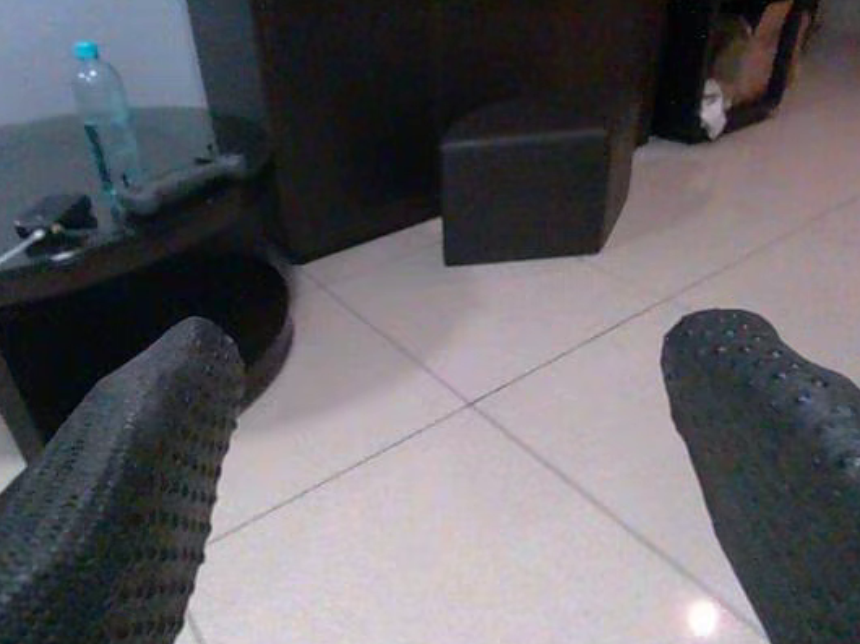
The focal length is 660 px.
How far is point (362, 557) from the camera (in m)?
0.913
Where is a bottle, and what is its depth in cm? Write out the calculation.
Pixel: (98, 88)
Endpoints: (82, 123), (128, 111)
Size in the image = sqrt((128 - 82)**2 + (123 - 111)**2) = 48 px
Real size ~ 6.4 cm
Distance from the camera = focal length * real size / size in the image = 660 * 6.4 / 48 = 88.0 cm
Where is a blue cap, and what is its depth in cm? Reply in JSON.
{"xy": [88, 51], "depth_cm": 89.7}
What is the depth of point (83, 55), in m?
0.896
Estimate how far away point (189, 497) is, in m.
0.078
